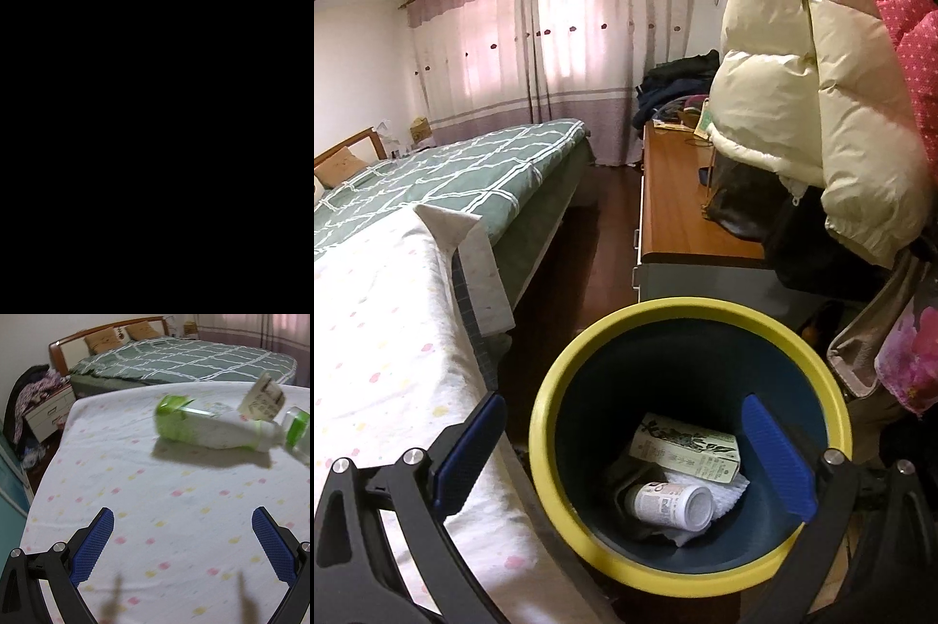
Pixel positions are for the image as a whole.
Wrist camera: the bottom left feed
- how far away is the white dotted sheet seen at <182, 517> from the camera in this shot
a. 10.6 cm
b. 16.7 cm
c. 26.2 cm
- b
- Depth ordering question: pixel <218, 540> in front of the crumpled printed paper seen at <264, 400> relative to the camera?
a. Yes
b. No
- a
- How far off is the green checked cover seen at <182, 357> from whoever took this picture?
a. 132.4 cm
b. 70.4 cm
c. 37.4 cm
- a
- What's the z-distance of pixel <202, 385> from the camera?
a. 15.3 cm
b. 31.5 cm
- b
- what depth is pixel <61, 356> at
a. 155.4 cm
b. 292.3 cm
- a
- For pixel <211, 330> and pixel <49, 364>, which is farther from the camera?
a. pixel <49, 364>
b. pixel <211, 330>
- b
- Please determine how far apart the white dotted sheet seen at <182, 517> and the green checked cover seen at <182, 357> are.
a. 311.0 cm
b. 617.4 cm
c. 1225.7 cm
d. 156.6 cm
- d
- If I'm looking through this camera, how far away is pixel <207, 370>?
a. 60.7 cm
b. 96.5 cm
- b
